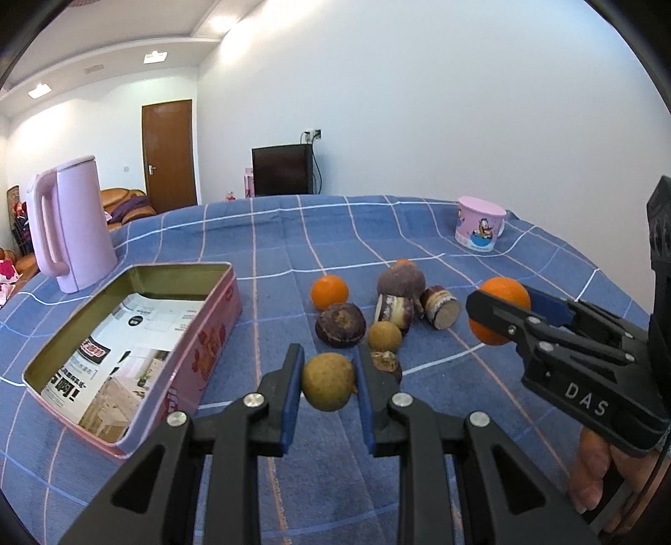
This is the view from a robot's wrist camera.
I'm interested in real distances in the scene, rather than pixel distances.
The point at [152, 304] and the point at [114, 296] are 1.9 in apart.
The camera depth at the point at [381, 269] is 13.2 in.
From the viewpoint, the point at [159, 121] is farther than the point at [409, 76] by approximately 71.1 in.
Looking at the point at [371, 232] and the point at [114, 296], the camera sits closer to the point at [114, 296].
